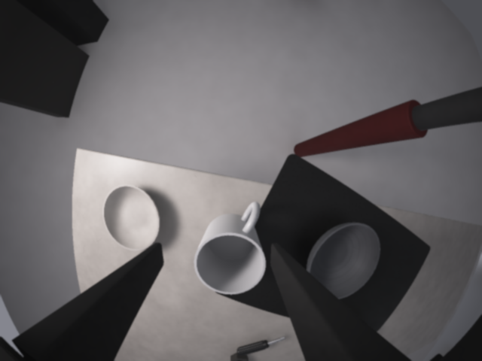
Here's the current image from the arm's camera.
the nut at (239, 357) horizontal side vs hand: Right
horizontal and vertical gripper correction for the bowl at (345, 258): 9.0 in right, 4.7 in down
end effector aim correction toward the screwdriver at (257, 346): 2.4 in right, 12.9 in down
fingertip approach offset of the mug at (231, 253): 7.5 in
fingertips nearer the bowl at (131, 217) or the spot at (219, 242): The spot at (219, 242)
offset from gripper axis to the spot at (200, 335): 2.4 in left, 12.2 in down
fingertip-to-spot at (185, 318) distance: 13.1 in
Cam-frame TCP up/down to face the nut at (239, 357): Down
